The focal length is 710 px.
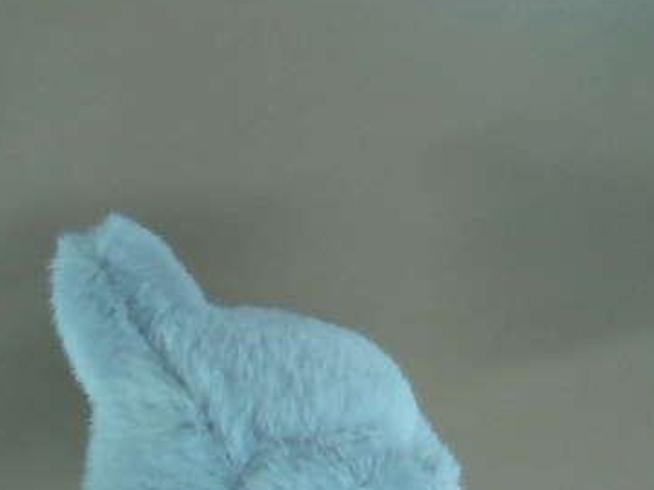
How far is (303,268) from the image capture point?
1.150ft

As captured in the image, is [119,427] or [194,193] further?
[194,193]

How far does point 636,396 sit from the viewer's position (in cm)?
36.5

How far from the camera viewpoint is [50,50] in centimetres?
32.6

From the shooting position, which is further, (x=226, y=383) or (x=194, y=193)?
(x=194, y=193)

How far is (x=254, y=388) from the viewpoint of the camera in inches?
4.66

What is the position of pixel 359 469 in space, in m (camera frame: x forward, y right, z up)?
(0.114, 0.005, -0.037)

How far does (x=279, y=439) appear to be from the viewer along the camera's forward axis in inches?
4.48

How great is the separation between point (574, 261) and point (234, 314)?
0.26 metres

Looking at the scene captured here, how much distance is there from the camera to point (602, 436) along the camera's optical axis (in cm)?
37.1

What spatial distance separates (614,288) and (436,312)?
0.09m

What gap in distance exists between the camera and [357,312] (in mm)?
356

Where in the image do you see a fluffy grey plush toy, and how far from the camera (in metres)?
(234,472), 0.111 metres

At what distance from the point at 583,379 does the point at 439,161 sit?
0.14 metres

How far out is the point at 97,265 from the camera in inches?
5.18

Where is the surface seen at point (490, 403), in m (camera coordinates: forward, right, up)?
(0.367, 0.085, -0.082)

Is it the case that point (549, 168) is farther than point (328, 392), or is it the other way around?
point (549, 168)

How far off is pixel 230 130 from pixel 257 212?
41 millimetres
